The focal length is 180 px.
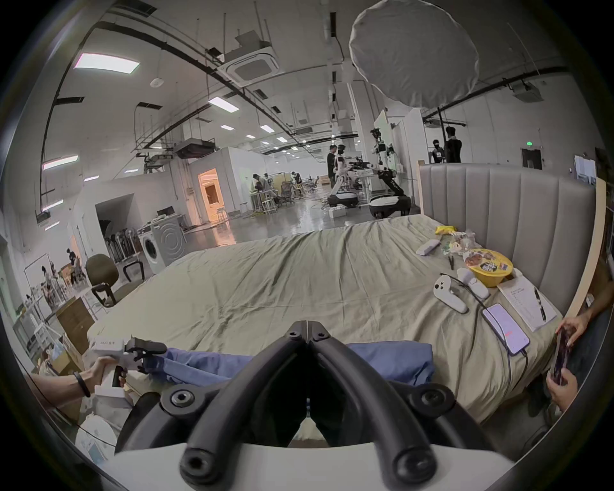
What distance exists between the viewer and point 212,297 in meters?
0.65

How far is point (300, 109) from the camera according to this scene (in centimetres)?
643.4

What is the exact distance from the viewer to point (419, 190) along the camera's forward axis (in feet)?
3.55

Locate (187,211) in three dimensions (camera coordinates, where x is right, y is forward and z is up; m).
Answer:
(-5.049, 6.499, 1.457)

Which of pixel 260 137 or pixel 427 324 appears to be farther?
pixel 260 137

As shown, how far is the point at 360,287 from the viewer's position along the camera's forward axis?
0.56m

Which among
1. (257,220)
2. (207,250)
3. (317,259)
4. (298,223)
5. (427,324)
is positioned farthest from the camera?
(257,220)

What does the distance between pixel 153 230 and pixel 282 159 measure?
6146mm

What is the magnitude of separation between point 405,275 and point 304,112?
8.38 meters

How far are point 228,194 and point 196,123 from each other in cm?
345.5

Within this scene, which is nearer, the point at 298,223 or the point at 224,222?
the point at 298,223

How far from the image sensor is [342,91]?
5.23 metres

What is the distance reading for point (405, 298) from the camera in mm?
454

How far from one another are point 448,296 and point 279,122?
335.11 inches

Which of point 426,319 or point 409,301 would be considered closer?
point 426,319

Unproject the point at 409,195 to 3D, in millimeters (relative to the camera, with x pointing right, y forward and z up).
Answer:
(2129, 3301, 1037)

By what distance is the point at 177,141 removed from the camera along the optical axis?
213.85 inches

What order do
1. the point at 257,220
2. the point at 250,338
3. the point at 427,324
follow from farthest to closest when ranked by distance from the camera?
the point at 257,220 > the point at 250,338 > the point at 427,324

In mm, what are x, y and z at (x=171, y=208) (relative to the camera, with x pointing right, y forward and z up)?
(-5749, 6173, 1568)

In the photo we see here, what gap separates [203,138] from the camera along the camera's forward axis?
19.439ft

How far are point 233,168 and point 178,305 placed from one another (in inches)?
282.07

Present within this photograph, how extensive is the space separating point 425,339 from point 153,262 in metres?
3.46

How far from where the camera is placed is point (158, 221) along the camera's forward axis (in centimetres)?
212.1
